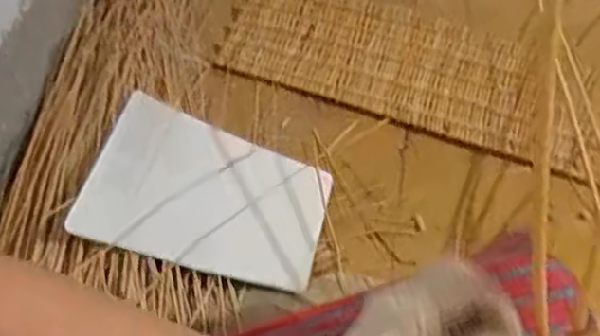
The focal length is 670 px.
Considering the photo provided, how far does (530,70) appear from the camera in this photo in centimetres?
116.0

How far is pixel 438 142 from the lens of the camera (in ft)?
3.61

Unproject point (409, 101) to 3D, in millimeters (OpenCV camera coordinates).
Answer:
(182, -111, 1131)

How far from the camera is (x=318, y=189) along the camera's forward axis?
104.4cm

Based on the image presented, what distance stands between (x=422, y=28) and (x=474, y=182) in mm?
308

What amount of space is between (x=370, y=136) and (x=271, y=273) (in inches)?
11.84

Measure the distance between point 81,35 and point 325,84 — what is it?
1.410 ft

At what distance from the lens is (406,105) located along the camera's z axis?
1.13 metres

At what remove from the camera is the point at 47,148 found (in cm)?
98.2

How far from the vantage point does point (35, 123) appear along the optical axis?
101.3 cm

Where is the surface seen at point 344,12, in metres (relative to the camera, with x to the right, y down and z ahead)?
(0.081, -0.283, 1.218)

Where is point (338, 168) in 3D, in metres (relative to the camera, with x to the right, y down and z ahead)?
(0.062, 0.001, 1.078)

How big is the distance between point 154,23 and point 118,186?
0.38 m

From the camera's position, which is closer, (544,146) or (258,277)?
(258,277)

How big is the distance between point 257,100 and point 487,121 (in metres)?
0.38

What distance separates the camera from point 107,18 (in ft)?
3.80

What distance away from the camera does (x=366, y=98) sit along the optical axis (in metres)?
1.14

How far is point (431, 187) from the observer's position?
107.0cm

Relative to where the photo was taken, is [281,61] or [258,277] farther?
[281,61]

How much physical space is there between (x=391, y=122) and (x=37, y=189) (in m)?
0.56
